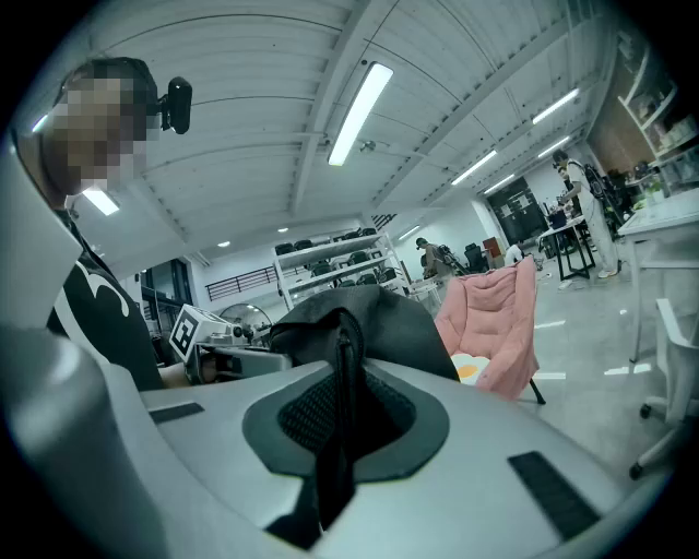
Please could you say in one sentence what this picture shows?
It shows a wide fisheye view of a workshop-like room with several people, a pink padded chair, shelves and tables.

Give the depth of the spot at pixel column 502, row 295 relative to the camera. Give it in m. Digits only.
0.76

Which is closer to the camera if you compare the flower cushion at column 470, row 371 and the spot at pixel column 451, row 177?
flower cushion at column 470, row 371

From the camera's point of view, is the spot at pixel column 274, row 141 or the spot at pixel column 368, row 276 farther away?
spot at pixel column 368, row 276

depth check: the spot at pixel column 294, row 251 vs the spot at pixel column 495, row 199, which is farther
spot at pixel column 495, row 199

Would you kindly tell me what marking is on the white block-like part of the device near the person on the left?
A black-and-white square marker pattern

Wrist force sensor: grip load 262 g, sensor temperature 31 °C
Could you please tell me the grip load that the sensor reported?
262 g

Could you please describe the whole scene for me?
This is a fisheye view of a bright indoor workspace with a white ceiling, strip lights and a shiny floor. A person with a blurred face is close by on the left, next to a handheld device with a black-and-white marker, and a dark bag or cloth lies in front of the camera. Further back are a pink padded chair, shelves holding dark items, white tables and a few people standing.

